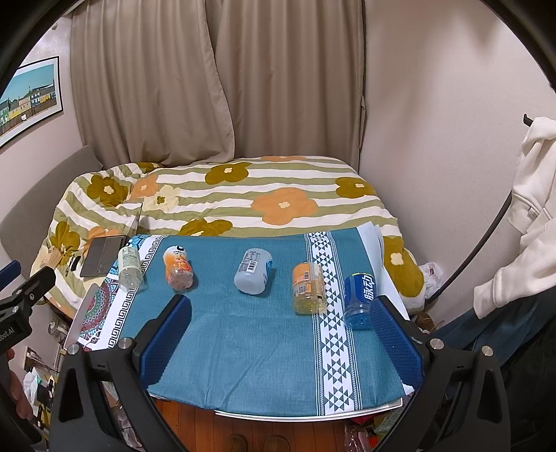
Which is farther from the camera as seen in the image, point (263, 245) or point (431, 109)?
point (431, 109)

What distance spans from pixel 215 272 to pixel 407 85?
1.167 meters

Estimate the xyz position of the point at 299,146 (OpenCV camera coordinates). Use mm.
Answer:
(153, -666, 1473)

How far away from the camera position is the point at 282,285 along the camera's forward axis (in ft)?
1.403

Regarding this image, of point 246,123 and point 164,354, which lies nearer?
point 164,354

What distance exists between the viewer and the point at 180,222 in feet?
2.984

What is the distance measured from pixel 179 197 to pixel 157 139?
2.312 ft

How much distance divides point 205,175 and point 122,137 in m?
0.880

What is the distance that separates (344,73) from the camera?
1.086 meters

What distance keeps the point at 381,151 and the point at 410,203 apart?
0.409m

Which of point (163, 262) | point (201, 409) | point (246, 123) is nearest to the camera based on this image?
point (201, 409)

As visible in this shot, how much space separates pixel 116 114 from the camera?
1.052 metres

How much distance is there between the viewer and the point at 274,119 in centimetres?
132.8

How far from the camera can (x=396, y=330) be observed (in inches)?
3.10

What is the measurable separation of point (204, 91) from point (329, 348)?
4.790 feet

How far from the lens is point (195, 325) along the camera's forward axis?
0.357 m

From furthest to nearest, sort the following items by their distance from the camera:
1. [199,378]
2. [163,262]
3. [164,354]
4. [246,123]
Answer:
[246,123] > [163,262] > [199,378] > [164,354]

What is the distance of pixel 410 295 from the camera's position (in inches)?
22.01

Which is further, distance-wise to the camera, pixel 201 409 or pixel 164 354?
pixel 201 409

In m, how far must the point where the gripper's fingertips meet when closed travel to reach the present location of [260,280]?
0.259

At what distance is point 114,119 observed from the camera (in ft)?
3.484

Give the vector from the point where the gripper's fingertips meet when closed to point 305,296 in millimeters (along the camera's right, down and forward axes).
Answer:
(44, 63, 217)

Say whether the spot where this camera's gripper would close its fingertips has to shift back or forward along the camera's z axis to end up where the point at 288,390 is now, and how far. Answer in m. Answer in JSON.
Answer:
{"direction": "forward", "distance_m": 0.142}

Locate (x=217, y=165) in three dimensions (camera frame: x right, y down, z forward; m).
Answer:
(-0.392, -0.458, 1.276)

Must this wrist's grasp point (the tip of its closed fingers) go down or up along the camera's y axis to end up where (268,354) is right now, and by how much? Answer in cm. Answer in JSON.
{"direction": "down", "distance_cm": 16.0}

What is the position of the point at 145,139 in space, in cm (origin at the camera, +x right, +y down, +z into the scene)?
(-102.1, -74.3, 127.0)

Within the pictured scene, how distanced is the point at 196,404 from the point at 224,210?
2.679ft
